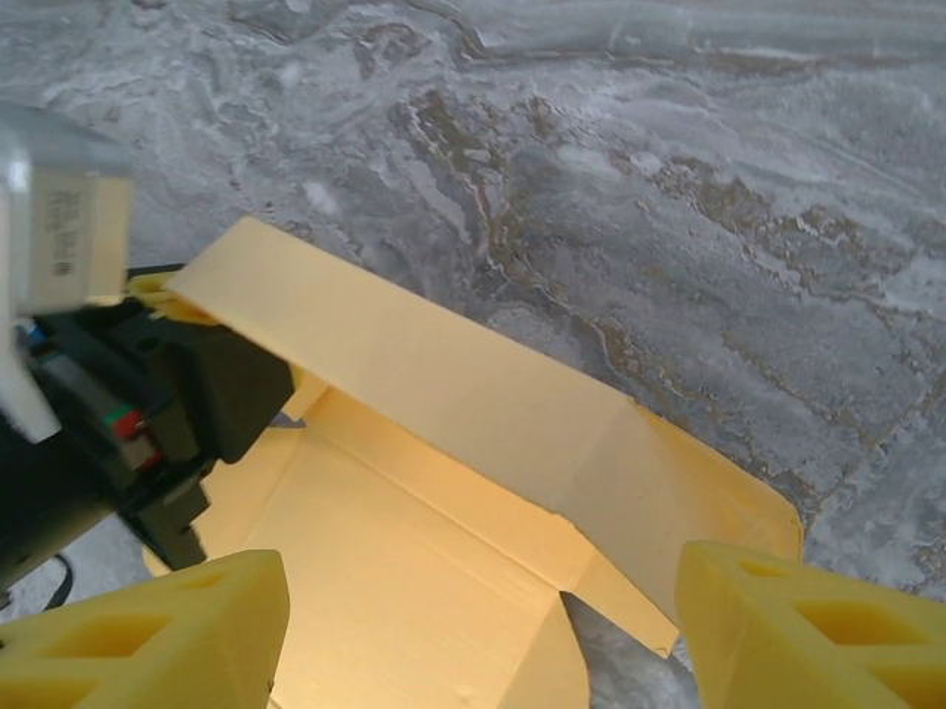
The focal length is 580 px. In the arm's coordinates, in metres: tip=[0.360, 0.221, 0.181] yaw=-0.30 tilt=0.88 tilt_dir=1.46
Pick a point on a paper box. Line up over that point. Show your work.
Paper box: at (494, 443)
Where the gripper would land: (566, 594)
Offset right in the image ≈ -0.003 m
Offset up in the image ≈ 0.031 m
Image right, in the arm's axes = (cos(yaw), sin(yaw)) = (cos(-0.30), sin(-0.30)) = (0.955, -0.296)
Image up, in the arm's axes = (-sin(yaw), cos(yaw)) = (0.296, 0.955)
Move = offset right * image right + offset up * image up = -0.003 * (0.955, -0.296) + 0.031 * (0.296, 0.955) = (0.006, 0.030) m
New position = tip + move = (0.360, 0.221) + (0.006, 0.030) = (0.366, 0.251) m
Length of the move = sqrt(0.006^2 + 0.030^2) = 0.031 m
Lined up before the move (within 0.02 m)? 0.031 >= 0.02, so no
